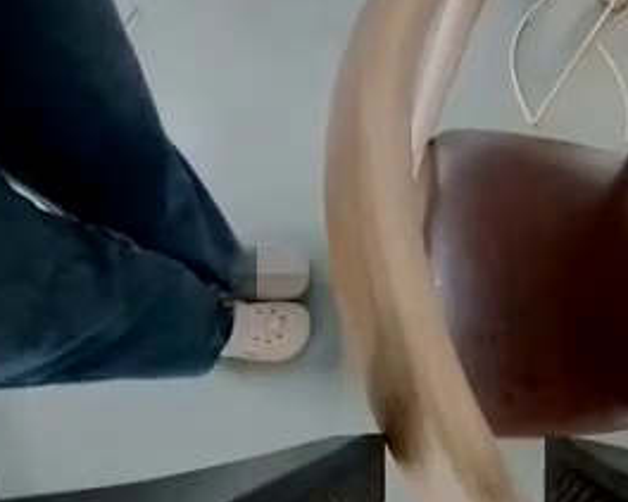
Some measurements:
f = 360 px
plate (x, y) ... No plate in this image
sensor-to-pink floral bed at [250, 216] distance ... No pink floral bed in view
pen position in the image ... Not in the image
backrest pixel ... [417, 296]
